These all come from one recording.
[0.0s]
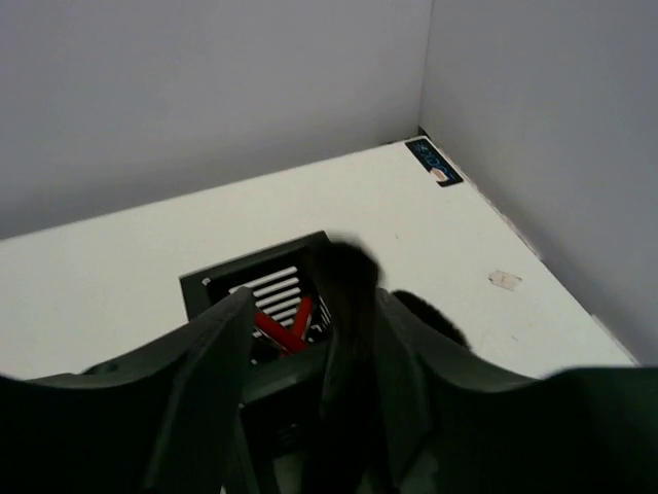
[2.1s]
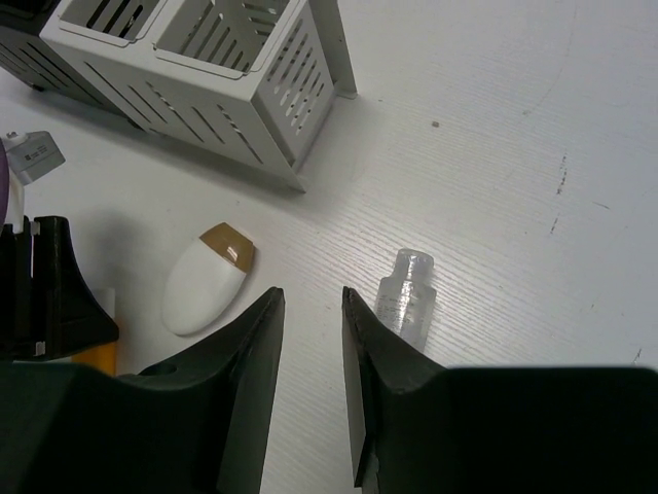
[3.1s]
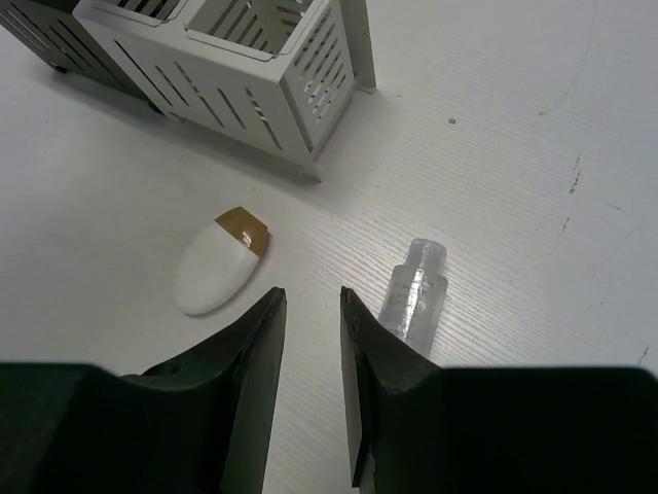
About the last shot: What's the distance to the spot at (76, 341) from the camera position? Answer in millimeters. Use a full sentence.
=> The camera sees the spot at (76, 341) at a depth of 362 millimetres.
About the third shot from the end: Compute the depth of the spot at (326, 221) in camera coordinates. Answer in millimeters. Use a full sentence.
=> From the lens, the spot at (326, 221) is about 486 millimetres away.
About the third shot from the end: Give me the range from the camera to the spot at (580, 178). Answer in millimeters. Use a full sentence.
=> The distance between the lens and the spot at (580, 178) is 377 millimetres.
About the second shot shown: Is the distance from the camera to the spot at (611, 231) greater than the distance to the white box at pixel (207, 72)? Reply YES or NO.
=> YES.
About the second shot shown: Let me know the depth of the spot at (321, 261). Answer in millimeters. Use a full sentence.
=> From where the picture was taken, the spot at (321, 261) is about 334 millimetres away.
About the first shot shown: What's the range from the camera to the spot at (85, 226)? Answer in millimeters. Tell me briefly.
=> The scene depth at the spot at (85, 226) is 501 millimetres.
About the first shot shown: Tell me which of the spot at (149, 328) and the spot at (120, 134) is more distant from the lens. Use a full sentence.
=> Of the spot at (149, 328) and the spot at (120, 134), the more distant from the viewpoint is the spot at (120, 134).
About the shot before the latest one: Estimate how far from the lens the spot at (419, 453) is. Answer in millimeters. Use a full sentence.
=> The spot at (419, 453) lies at roughly 47 millimetres from the camera.
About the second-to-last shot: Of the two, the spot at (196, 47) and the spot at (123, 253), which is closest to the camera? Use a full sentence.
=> Comparing the spot at (196, 47) and the spot at (123, 253), the smaller distance from the camera belongs to the spot at (196, 47).
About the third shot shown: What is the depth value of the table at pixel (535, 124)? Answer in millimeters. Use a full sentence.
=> The camera sees the table at pixel (535, 124) at a depth of 337 millimetres.
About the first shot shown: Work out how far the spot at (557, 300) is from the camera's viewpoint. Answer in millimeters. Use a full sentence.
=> Measured from the camera, the spot at (557, 300) is 398 millimetres away.
